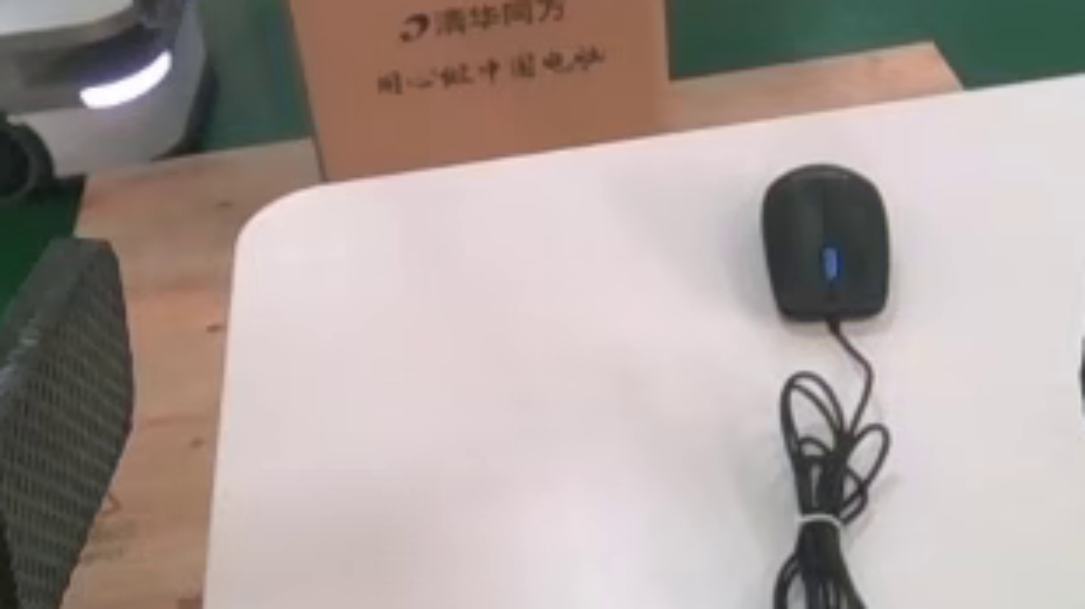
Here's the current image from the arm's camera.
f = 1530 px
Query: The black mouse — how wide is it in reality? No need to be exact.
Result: Around 6 cm
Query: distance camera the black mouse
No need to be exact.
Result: Around 74 cm
